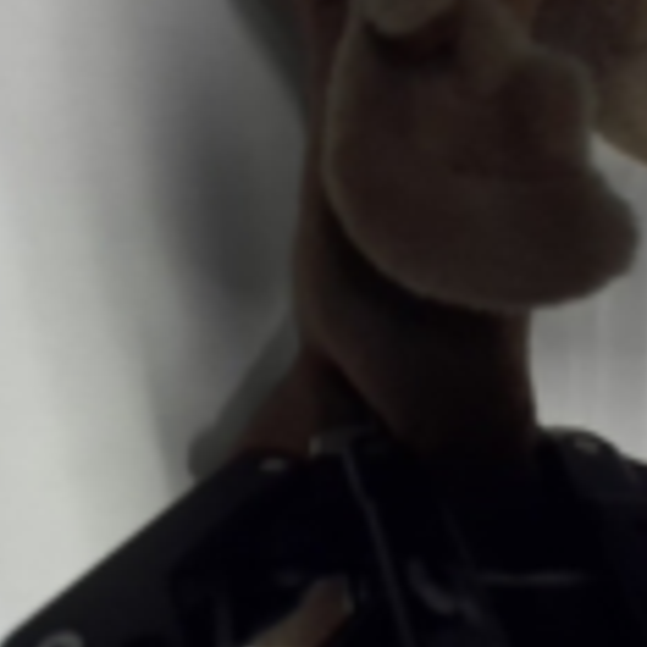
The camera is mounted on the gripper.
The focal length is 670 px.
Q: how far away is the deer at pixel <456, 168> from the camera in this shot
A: Its depth is about 10.4 centimetres.
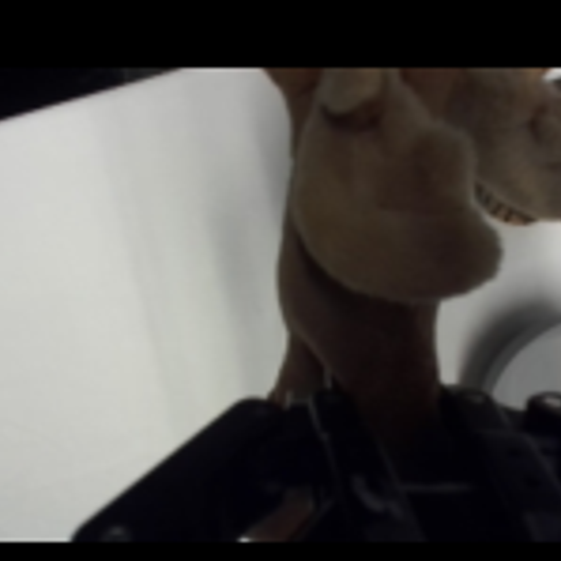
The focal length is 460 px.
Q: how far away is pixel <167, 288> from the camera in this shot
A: Its depth is about 40.7 centimetres.
